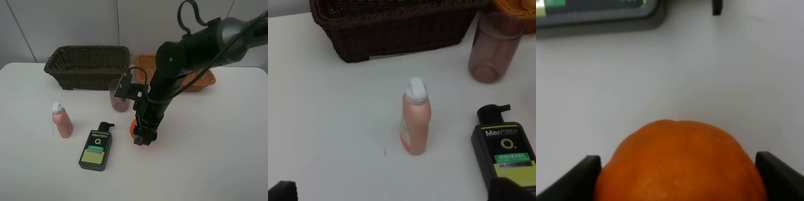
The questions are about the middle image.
The estimated depth of the cup at (493, 48) from the camera is 17 inches.
From the camera's viewpoint, the closer of the dark basket at (396, 29) and the pink bottle at (415, 120) is the pink bottle.
